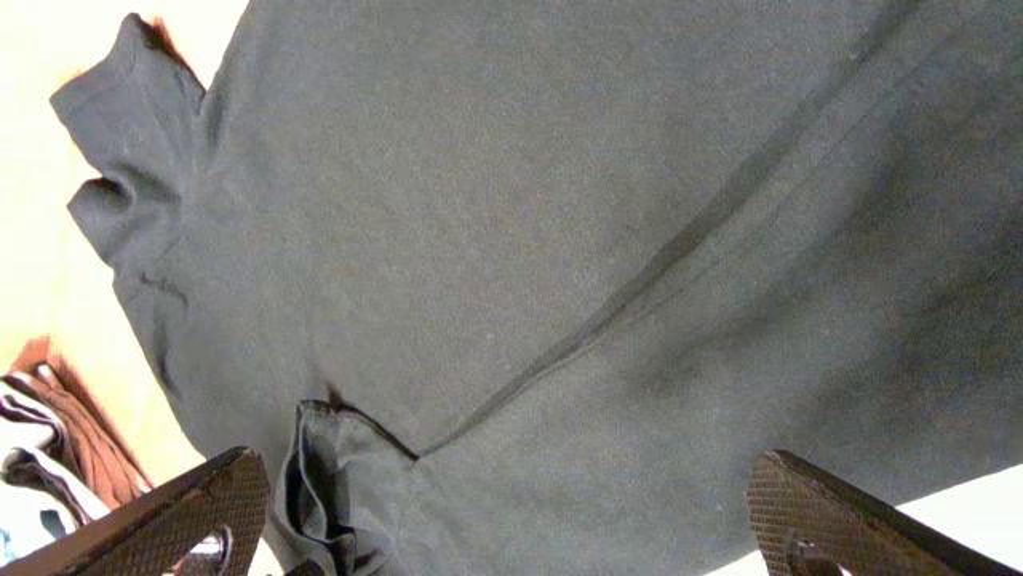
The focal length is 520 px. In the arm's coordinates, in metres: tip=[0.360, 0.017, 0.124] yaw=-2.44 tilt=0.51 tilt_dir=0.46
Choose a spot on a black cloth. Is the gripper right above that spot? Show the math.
Black cloth: pixel (609, 232)
Where the gripper would land: (669, 284)
Gap right in the image ≈ -0.026 m
Gap up in the image ≈ 0.018 m
Image right, in the arm's axes = (cos(yaw), sin(yaw)) = (cos(-2.44), sin(-2.44)) = (-0.764, -0.645)
Image up, in the arm's axes = (-sin(yaw), cos(yaw)) = (0.645, -0.764)
Move = gap right * image right + gap up * image up = -0.026 * (-0.764, -0.645) + 0.018 * (0.645, -0.764) = (0.031, 0.003) m
Target = tip + move = (0.360, 0.017) + (0.031, 0.003) = (0.391, 0.020) m
Distance to move = sqrt(0.031^2 + 0.003^2) = 0.031 m
Lined up (within 0.02 m)? 0.031 >= 0.02, so no
